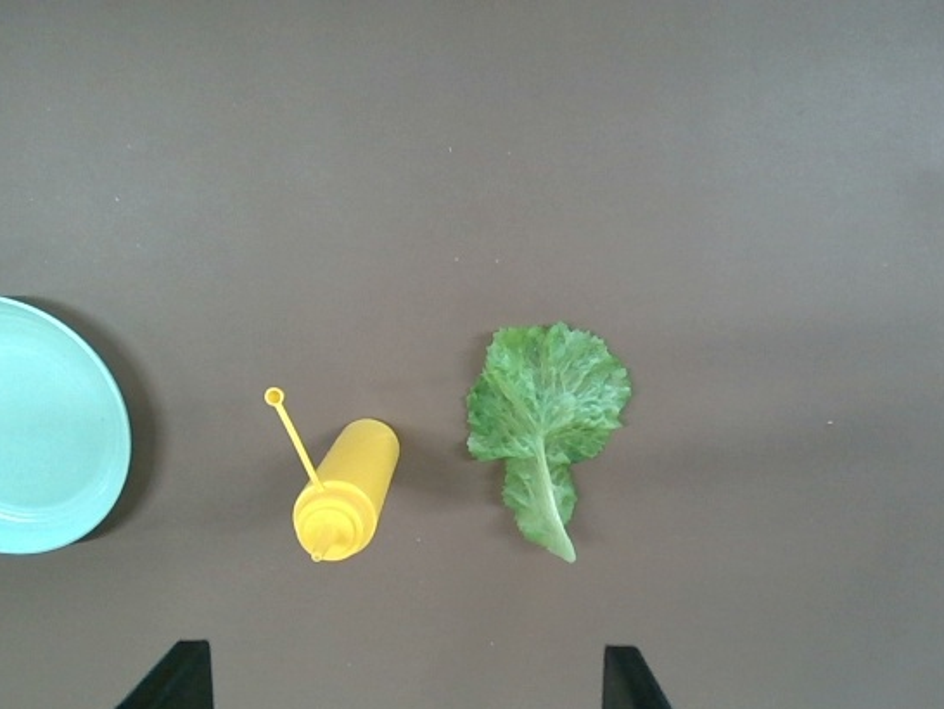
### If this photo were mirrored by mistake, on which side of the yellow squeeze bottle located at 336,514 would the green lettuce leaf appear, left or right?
left

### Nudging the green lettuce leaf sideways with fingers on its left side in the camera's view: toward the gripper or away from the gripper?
away from the gripper

